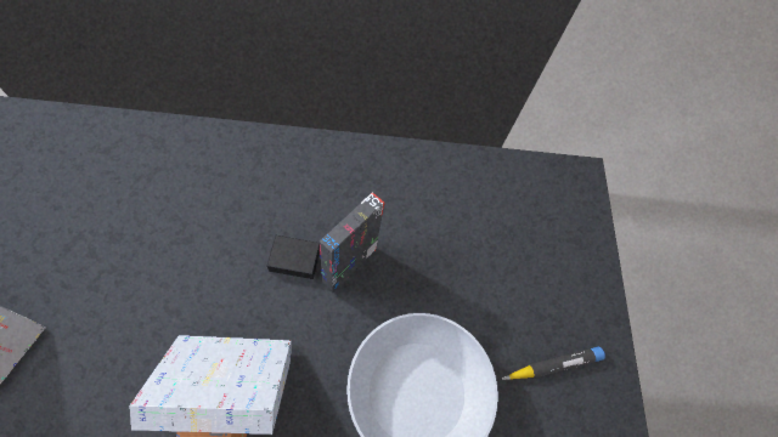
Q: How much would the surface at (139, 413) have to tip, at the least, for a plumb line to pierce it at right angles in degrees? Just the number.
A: 42
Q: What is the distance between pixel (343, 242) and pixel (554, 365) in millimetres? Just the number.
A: 271
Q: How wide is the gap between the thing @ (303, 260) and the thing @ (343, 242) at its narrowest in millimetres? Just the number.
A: 12
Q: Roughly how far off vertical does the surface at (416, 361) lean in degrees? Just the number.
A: 90
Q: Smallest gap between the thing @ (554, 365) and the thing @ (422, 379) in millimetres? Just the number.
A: 29
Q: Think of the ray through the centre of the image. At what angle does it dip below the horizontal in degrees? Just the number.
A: 64
